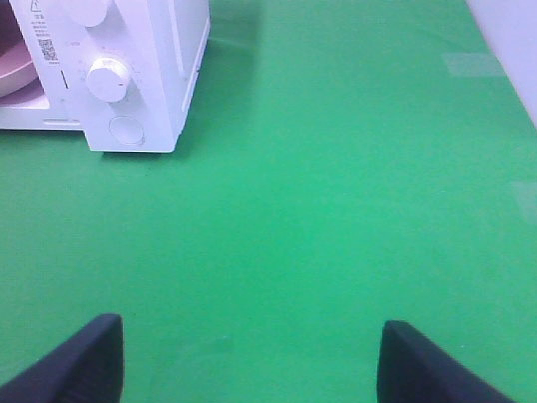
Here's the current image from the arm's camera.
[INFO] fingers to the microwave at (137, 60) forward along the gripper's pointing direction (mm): 369
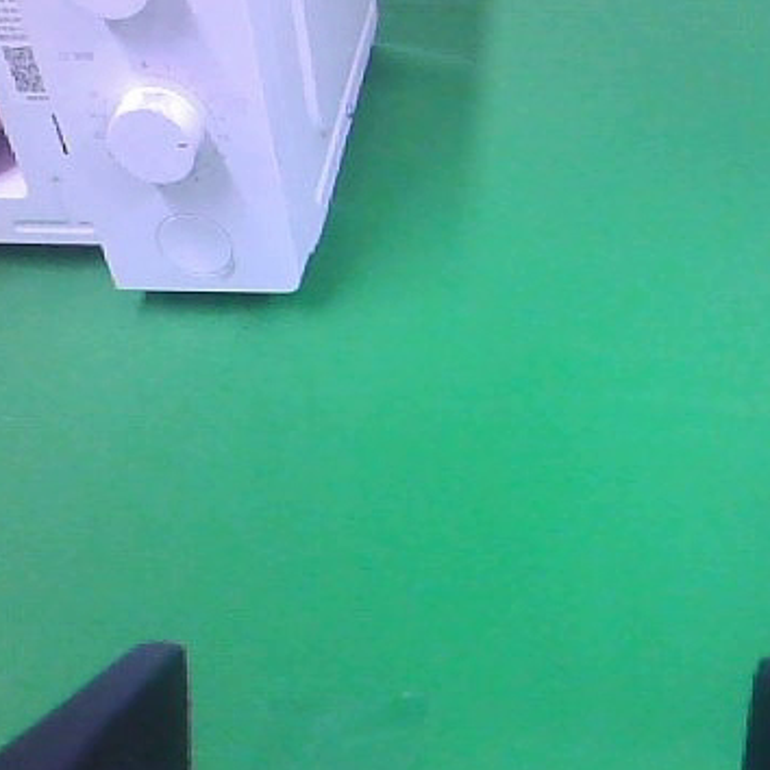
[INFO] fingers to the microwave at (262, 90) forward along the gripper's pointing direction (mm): 369
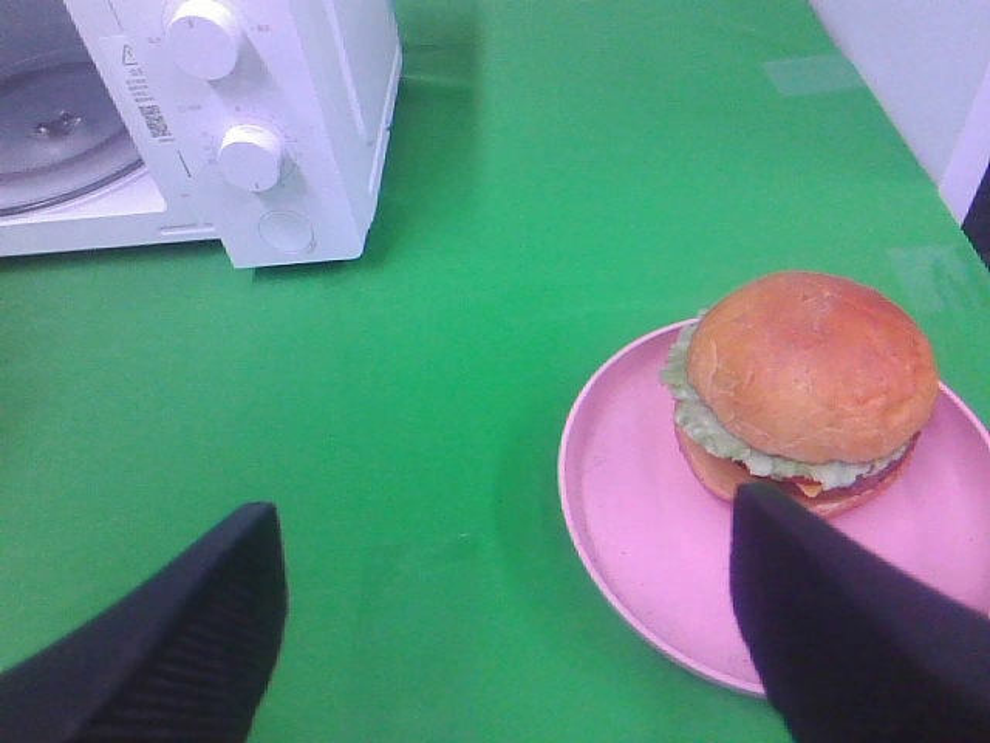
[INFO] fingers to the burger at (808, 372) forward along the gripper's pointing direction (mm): 202
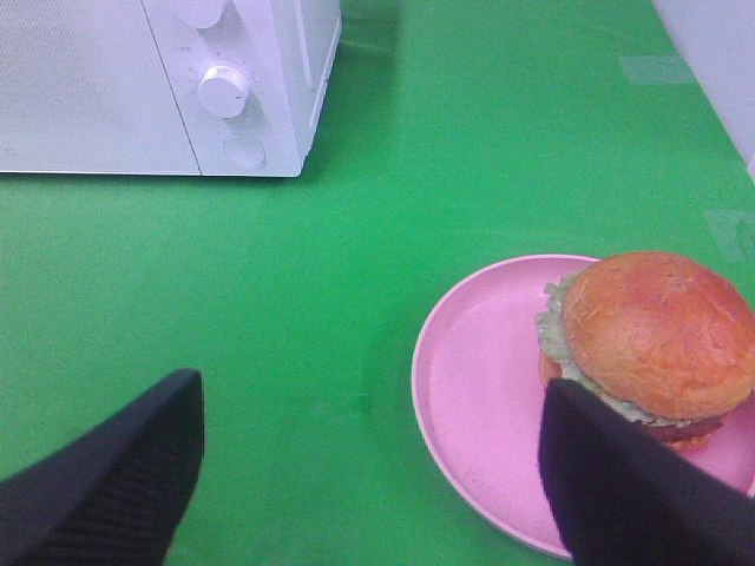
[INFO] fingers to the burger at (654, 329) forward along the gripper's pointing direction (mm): 155
